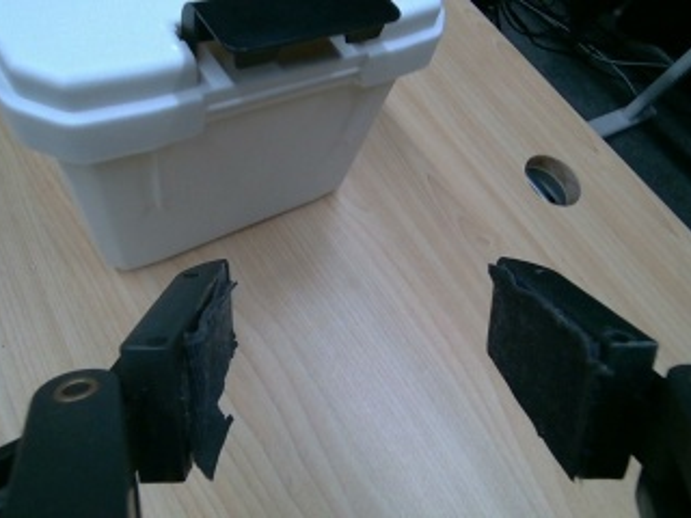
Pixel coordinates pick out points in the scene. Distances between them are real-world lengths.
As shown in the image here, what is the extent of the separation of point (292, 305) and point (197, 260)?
0.061 m

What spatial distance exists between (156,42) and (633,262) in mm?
355

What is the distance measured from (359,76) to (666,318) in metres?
0.288

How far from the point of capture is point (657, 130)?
1.611 meters

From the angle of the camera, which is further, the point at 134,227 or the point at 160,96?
the point at 134,227

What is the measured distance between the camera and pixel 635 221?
0.383 m

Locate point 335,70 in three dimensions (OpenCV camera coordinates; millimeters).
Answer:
(-4, -79, 195)

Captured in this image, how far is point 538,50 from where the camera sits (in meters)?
1.635

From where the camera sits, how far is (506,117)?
0.400 meters

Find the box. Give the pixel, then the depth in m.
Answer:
(199,141), 0.190 m

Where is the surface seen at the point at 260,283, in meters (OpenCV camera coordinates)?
(-0.050, 0.015, 0.273)

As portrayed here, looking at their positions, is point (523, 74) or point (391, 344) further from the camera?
point (523, 74)

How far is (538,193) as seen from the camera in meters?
0.369

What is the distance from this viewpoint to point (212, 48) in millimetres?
173

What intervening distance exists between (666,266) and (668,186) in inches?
53.93

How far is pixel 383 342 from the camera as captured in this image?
0.917ft

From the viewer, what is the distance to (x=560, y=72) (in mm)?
1609

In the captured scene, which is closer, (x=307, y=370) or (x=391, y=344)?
(x=307, y=370)
